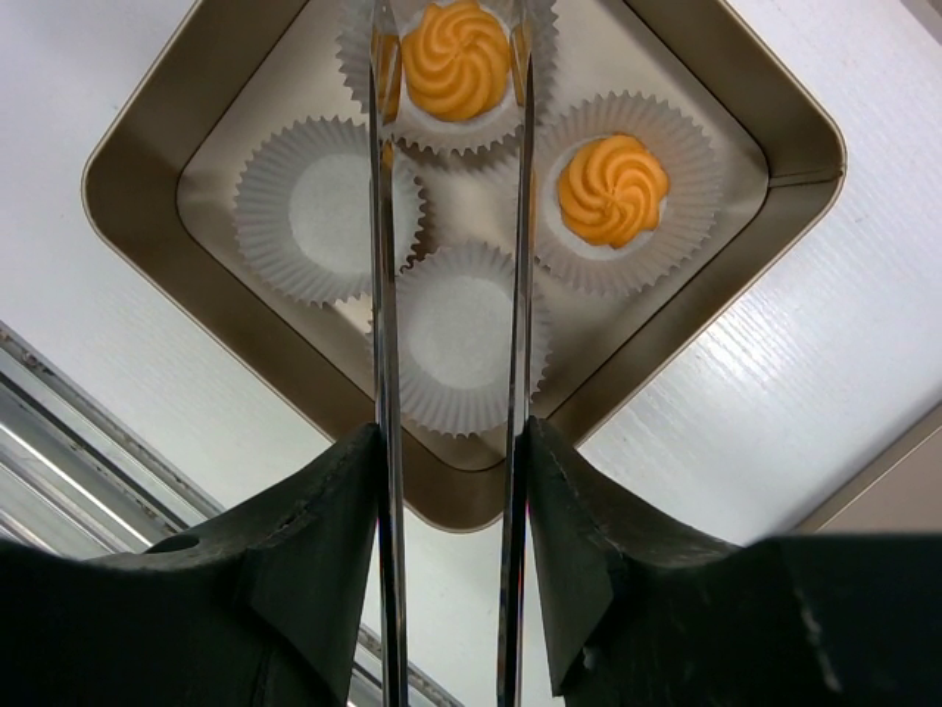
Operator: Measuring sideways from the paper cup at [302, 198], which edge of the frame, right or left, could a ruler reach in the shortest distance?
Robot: Left.
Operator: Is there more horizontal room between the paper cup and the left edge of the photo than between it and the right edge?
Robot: No.
